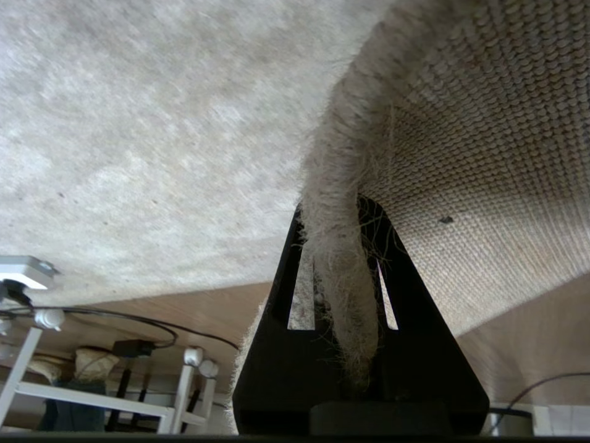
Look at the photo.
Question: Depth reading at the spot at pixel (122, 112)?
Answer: 325 mm

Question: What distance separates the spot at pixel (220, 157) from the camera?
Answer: 358 mm

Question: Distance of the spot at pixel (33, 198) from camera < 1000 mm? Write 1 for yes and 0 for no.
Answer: 1

